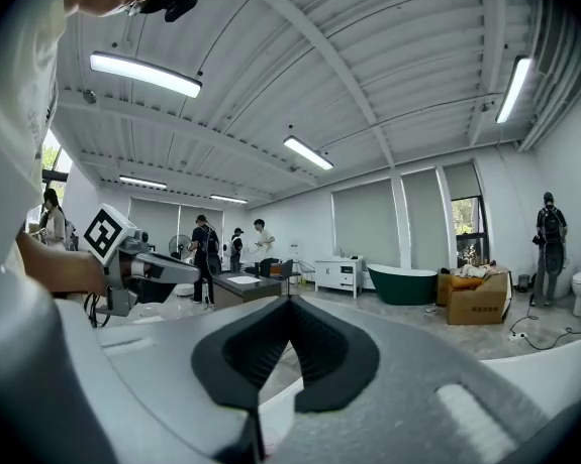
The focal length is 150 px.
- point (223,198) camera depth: 14.1 feet.
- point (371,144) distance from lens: 7.5 feet.
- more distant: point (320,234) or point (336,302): Point (320,234).
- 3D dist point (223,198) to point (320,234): 9.8 feet.
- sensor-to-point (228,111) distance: 5.2 feet.
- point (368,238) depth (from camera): 10.4 feet.
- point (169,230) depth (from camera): 14.4 feet.
